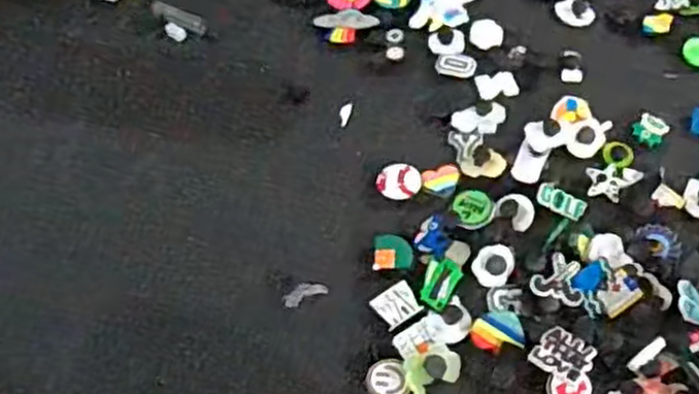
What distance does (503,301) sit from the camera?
398 mm

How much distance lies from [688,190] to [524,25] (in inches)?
6.44

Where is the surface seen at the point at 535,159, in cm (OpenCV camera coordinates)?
(11.6, -2.3, 44.7)

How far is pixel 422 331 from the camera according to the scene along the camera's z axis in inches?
15.11

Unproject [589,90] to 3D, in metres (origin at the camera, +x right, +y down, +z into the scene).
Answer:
(0.160, -0.070, 0.483)

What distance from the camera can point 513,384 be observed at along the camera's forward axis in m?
0.36

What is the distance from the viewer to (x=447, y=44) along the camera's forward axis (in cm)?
50.5

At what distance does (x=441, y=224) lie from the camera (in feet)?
1.39

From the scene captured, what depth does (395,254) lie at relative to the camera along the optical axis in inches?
16.28

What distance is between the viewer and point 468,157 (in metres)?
0.45

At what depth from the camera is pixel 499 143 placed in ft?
1.52

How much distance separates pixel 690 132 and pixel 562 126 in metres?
0.09

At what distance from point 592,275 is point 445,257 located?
8.2 cm

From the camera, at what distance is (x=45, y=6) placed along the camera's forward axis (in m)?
0.53

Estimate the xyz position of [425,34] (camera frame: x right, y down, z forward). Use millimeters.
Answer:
(54, -108, 512)
